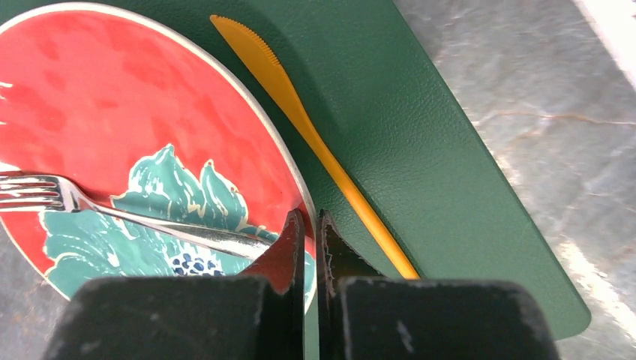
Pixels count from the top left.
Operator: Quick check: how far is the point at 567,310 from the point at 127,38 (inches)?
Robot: 10.2 inches.
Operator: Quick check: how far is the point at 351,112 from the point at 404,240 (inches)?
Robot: 3.1 inches.
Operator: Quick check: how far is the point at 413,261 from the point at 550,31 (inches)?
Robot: 4.9 inches.
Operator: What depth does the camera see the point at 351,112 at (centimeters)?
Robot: 15.7 centimeters.
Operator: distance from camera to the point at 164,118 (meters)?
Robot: 0.162 meters.
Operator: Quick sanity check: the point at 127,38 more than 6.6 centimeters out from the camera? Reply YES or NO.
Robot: YES.
